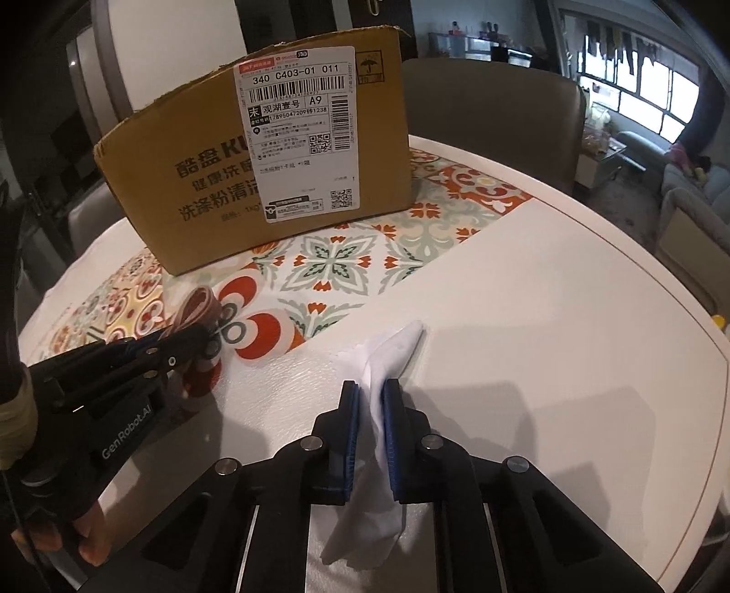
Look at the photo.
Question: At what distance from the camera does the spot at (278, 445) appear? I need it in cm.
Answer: 11.8 cm

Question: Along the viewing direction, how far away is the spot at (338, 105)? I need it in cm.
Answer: 13.9 cm

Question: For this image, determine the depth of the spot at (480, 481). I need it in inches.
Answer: 2.6 in

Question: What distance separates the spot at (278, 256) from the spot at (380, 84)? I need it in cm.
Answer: 14.5 cm

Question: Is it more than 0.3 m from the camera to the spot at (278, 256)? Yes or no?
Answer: No

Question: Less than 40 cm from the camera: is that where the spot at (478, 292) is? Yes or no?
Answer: Yes

